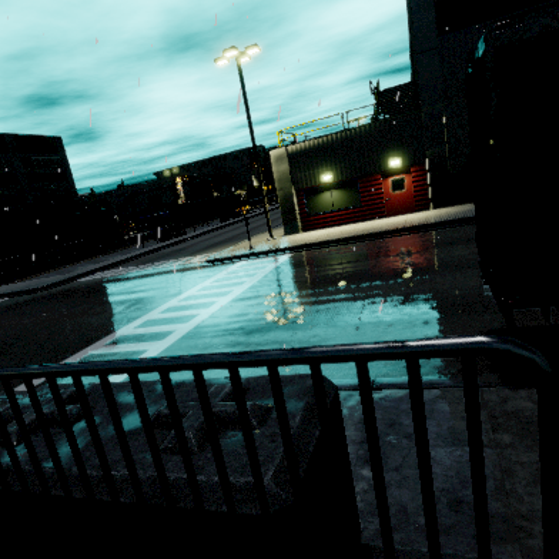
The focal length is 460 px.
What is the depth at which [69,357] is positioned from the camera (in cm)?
1122

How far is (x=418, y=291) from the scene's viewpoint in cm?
1127

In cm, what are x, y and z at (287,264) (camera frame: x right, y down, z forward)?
(25, -52, 1897)

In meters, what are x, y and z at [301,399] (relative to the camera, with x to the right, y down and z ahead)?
(0.09, 0.54, 1.98)

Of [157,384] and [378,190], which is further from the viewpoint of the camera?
[378,190]

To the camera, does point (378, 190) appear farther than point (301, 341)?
Yes

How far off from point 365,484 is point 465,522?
89cm

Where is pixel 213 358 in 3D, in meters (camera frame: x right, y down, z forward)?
(-0.15, 0.18, 1.00)

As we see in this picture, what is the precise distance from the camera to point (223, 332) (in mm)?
10835

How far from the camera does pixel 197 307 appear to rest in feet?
46.6

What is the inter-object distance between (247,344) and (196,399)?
7534 mm

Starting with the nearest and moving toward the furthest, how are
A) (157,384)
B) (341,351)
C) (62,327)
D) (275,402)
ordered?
(341,351)
(275,402)
(157,384)
(62,327)

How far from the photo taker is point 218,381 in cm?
235

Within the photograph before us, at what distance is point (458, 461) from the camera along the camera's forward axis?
14.1 feet

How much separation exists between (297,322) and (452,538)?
7257 millimetres

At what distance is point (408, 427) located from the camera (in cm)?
499

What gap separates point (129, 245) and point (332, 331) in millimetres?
48653

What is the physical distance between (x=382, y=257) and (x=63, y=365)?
52.0 ft

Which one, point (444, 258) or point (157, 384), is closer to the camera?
point (157, 384)

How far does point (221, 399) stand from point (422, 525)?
8.19 ft

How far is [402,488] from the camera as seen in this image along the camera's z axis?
4014 millimetres

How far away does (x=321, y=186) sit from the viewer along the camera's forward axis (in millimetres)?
26801

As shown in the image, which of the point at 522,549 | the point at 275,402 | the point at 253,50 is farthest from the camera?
the point at 253,50
